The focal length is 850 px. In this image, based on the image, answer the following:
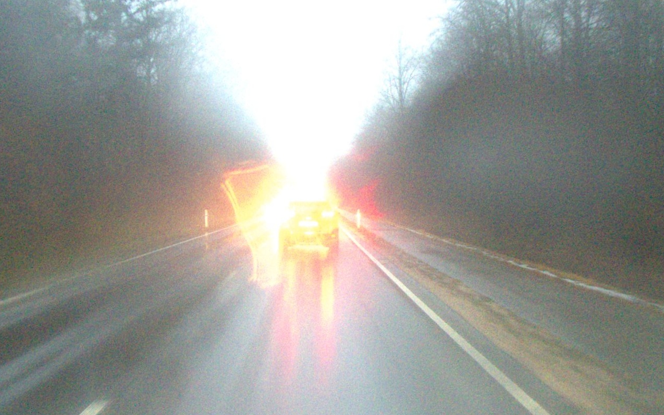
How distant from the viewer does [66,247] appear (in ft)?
117

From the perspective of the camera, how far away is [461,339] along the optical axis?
9594 millimetres

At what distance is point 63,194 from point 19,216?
236cm

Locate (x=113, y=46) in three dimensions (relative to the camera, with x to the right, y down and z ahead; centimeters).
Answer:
(-1683, -1188, 6514)

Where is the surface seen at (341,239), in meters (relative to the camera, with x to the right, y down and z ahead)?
(0.26, 0.85, 23.45)

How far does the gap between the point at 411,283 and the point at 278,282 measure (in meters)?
8.16

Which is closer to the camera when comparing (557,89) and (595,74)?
(595,74)

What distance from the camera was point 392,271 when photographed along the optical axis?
18.8 meters

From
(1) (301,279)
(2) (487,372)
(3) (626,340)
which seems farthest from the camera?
(1) (301,279)

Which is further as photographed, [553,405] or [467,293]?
[467,293]

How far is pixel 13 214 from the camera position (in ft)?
120

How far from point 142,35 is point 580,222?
44.0 meters

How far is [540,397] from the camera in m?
6.77

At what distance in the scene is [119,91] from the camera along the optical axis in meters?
65.1

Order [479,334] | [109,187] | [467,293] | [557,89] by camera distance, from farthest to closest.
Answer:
[109,187], [557,89], [467,293], [479,334]

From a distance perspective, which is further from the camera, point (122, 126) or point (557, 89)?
point (122, 126)

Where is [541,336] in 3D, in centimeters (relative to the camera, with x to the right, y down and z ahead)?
(253, 148, 1025)

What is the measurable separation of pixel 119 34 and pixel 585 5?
42839mm

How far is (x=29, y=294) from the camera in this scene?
14.5 meters

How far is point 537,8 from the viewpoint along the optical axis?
29.7m

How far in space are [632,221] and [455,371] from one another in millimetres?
18915

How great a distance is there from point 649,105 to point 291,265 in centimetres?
1060

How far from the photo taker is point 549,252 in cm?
3236
